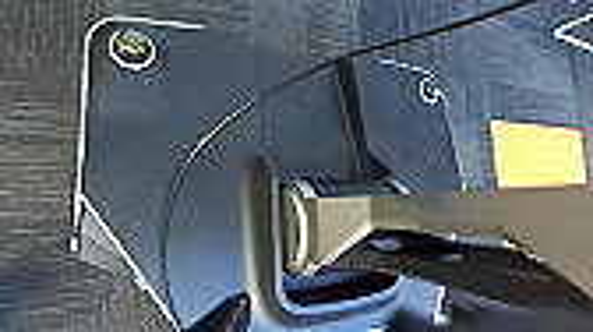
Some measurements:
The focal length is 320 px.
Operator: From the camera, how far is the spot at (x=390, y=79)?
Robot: 622mm
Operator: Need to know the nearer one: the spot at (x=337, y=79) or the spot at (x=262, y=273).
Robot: the spot at (x=262, y=273)
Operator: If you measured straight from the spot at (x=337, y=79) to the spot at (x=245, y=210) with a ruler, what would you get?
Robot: 332mm
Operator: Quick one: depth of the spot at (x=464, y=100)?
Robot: 1108mm
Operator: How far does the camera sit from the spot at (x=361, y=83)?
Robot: 589mm
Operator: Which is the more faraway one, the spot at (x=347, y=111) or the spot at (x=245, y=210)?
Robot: the spot at (x=347, y=111)
